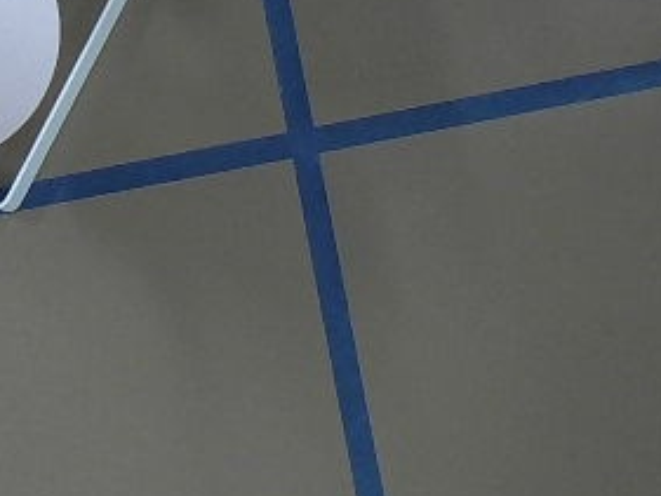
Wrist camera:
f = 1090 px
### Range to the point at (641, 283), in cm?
40.1

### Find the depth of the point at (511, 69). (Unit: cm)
40.7

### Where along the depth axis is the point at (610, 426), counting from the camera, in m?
0.398

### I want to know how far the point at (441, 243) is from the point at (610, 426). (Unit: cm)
9.0

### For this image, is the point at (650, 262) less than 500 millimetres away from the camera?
Yes.

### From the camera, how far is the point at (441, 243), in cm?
40.4

